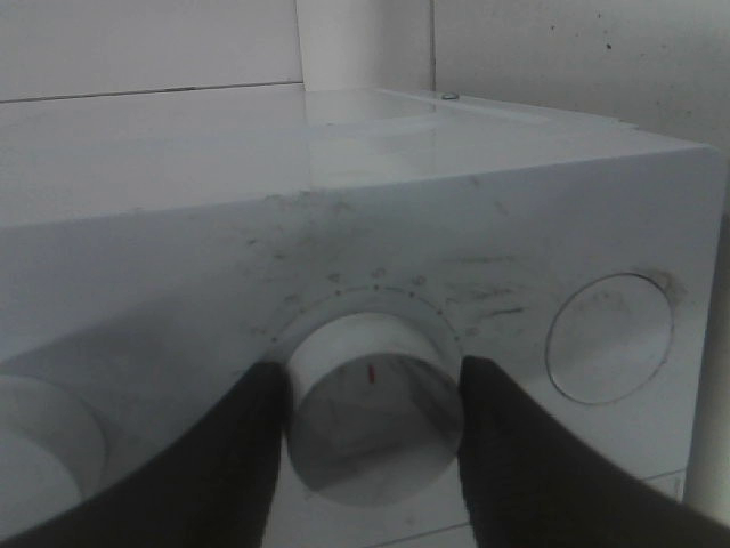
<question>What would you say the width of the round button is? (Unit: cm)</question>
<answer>To grasp the round button, the gripper must open about 3.5 cm.</answer>
